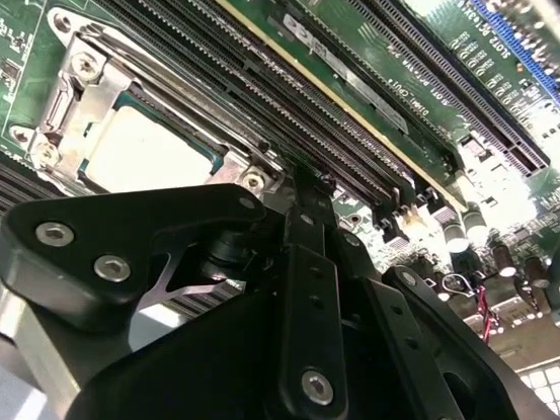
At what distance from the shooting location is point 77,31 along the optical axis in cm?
12.6

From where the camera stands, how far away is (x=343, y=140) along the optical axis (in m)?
0.14

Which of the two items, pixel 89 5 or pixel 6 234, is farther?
pixel 89 5

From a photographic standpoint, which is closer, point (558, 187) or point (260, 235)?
point (260, 235)

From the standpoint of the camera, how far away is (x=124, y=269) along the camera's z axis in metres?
0.07

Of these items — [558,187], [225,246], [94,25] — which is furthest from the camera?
[558,187]

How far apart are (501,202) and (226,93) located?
11.1 centimetres

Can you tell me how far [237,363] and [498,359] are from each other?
6.7 centimetres

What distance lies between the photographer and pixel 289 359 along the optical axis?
6.5cm

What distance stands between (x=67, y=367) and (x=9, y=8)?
0.12 m

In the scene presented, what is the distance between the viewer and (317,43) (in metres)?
0.11

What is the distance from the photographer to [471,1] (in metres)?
0.11

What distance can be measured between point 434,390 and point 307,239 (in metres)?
0.05

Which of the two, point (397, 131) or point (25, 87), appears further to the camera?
point (25, 87)

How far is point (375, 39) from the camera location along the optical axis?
120 mm

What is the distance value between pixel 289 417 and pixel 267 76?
0.10 metres

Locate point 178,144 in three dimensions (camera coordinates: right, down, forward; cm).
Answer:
(-3.6, -2.4, 14.4)

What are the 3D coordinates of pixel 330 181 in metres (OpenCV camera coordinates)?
(0.020, -0.011, 0.159)

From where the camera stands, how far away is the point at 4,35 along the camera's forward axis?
0.436ft

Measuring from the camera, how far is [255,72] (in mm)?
128

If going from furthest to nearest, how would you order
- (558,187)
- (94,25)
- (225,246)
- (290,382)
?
(558,187) > (94,25) > (225,246) > (290,382)

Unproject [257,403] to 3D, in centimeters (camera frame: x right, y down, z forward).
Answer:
(-0.4, 3.1, 6.3)

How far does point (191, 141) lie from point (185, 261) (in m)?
0.06
